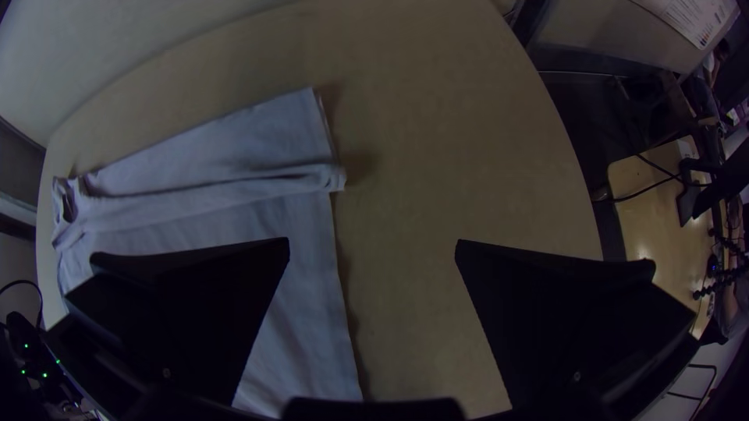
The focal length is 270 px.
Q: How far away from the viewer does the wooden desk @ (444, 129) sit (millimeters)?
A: Roughly 282 millimeters.
